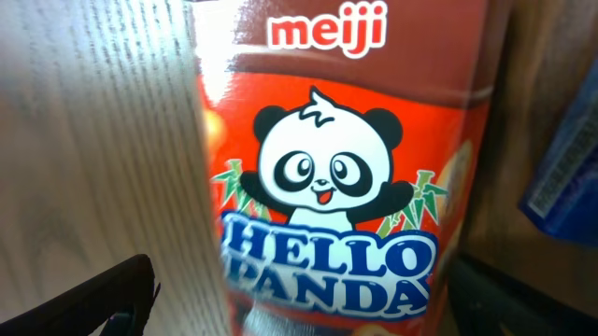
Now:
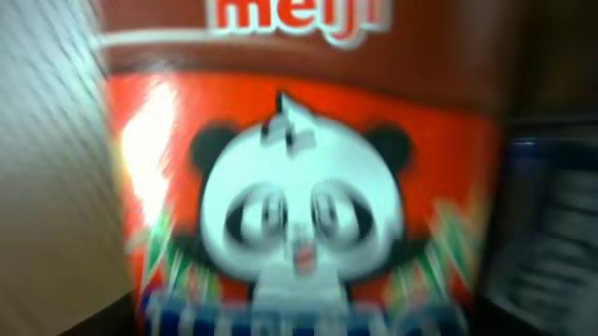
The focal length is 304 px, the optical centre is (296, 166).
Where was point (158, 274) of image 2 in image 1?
moved
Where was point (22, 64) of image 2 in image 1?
out of view
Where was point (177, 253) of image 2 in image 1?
moved
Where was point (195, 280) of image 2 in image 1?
moved
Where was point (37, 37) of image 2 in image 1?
out of view
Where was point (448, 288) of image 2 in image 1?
on the gripper
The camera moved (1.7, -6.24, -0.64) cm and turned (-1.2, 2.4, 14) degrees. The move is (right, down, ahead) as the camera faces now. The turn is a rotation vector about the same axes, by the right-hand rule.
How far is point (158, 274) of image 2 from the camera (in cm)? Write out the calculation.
Same point in image 1: it moved, so can't triangulate
Depth ≈ 6.0 cm
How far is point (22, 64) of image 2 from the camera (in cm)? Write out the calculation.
Same point in image 1: out of view, so can't triangulate
Depth ≈ 8.8 cm
